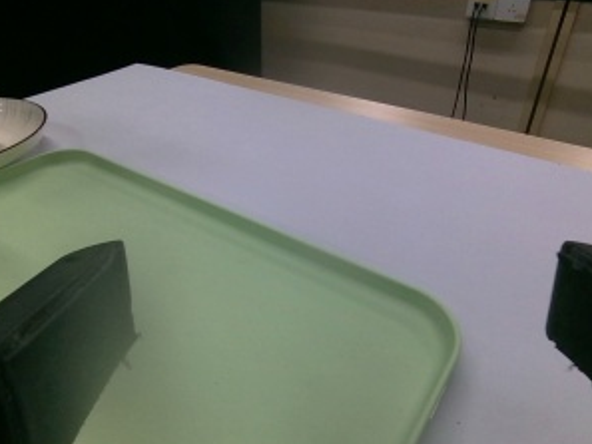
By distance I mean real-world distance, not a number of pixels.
Query: distance between the spot at pixel <485, 223> and the spot at pixel <110, 138>?
Result: 361 mm.
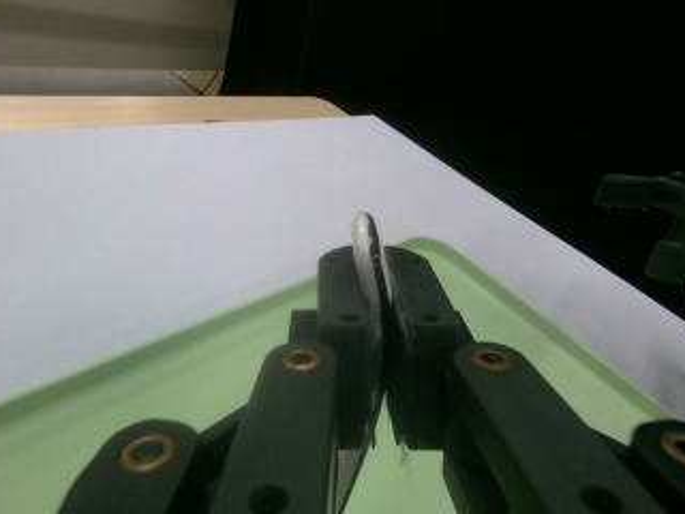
Query: distance between the spot at pixel <245, 52> and the spot at pixel <279, 133>?
Result: 1018 mm.
